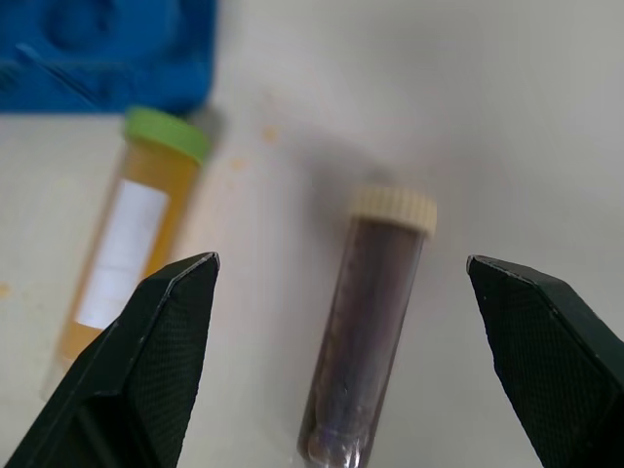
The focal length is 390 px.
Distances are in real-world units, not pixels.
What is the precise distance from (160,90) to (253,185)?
5.8cm

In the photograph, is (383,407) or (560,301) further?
(383,407)

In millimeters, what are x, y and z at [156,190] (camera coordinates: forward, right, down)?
(153, -61, -17)

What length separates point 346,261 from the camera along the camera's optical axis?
149 mm

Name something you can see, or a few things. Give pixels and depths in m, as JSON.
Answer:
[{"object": "brown tube", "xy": [366, 323], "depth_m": 0.142}]

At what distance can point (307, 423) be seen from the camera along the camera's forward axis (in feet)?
0.474

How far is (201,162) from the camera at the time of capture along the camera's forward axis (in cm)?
16.1

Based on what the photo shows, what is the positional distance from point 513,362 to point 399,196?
0.250ft

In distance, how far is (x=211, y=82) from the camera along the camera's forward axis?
0.178 m

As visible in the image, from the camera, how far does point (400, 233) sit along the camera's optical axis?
143 millimetres

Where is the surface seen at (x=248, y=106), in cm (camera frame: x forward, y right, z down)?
(18.0, -2.9, -5.9)

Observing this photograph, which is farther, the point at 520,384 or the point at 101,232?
the point at 101,232

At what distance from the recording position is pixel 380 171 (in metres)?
0.171

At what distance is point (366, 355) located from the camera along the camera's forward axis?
0.141 m

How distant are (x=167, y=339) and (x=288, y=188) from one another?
11.3 cm

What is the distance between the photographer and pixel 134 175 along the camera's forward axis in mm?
150

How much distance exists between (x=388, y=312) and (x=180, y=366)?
0.087 metres

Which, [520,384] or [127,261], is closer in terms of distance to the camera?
[520,384]
